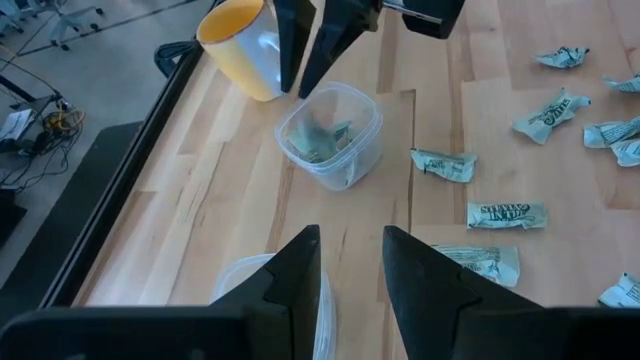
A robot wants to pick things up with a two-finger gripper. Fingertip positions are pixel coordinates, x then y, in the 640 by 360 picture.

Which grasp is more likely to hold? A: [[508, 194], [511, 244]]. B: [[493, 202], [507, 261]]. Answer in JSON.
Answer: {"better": "A", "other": "blocked"}

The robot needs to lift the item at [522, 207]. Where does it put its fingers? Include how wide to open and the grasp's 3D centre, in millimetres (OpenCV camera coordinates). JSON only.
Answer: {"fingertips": [[501, 196], [506, 243]], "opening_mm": 38, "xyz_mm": [134, 27, 238]}

